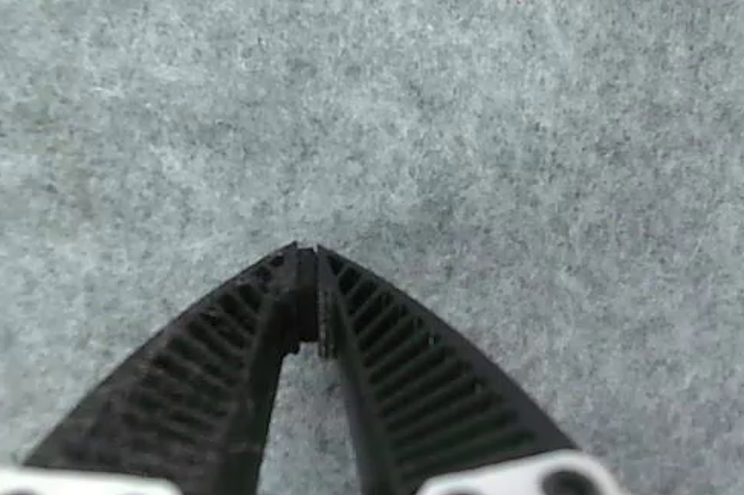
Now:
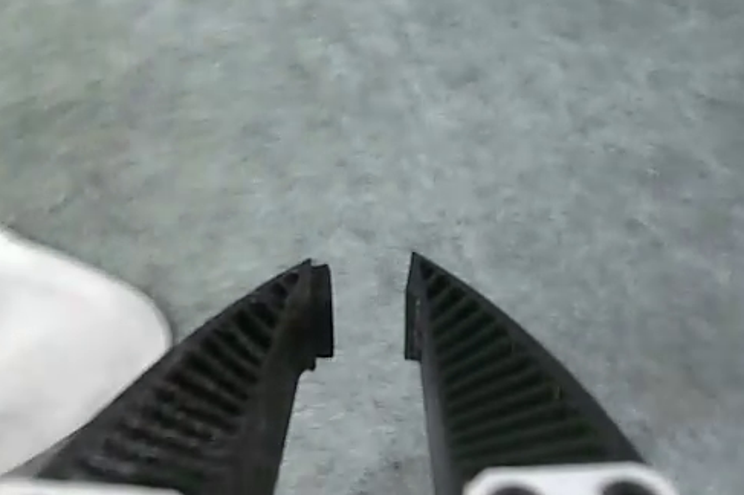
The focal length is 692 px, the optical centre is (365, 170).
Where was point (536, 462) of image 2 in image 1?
on the gripper
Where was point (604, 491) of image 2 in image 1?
on the gripper
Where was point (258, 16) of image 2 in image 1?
out of view
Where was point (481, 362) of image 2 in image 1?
on the gripper
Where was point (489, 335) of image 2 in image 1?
on the gripper
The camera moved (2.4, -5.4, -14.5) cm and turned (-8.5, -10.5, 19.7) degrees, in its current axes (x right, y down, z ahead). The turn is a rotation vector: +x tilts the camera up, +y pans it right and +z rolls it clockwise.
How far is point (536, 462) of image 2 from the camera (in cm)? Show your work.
Same point in image 1: it moves with the camera, so can't triangulate
Estimated depth ≈ 8.2 cm
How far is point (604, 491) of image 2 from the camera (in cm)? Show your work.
Same point in image 1: it moves with the camera, so can't triangulate
Estimated depth ≈ 7.7 cm
